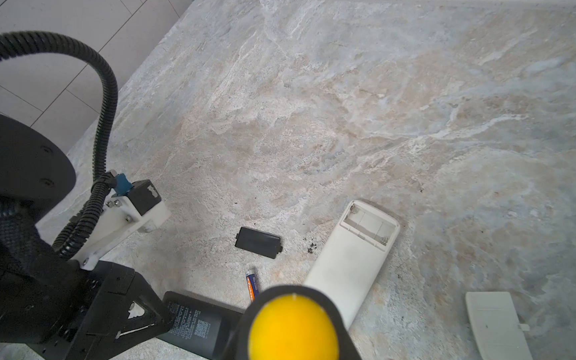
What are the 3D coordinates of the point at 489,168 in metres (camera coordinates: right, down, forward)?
(0.206, -0.010, 0.234)

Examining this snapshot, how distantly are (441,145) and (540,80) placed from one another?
0.416ft

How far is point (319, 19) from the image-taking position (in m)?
0.405

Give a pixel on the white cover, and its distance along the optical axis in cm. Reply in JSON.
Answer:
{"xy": [495, 328], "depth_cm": 18.0}

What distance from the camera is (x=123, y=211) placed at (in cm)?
21.3

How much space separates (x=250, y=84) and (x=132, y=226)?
0.886ft

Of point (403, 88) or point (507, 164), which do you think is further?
point (403, 88)

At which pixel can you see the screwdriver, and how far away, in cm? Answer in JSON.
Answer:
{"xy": [293, 331], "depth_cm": 5.8}

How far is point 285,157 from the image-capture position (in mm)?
304

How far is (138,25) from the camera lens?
0.537 metres

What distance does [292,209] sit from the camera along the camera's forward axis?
270mm

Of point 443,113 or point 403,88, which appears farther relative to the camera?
point 403,88

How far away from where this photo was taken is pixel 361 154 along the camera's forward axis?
10.89 inches

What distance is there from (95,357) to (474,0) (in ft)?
1.933

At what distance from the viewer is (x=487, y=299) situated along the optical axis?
0.189 m

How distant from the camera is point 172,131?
38.5 cm

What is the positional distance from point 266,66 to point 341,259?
322 mm

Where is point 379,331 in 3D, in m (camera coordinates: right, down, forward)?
(0.083, 0.129, 0.199)

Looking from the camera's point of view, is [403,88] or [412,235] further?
[403,88]
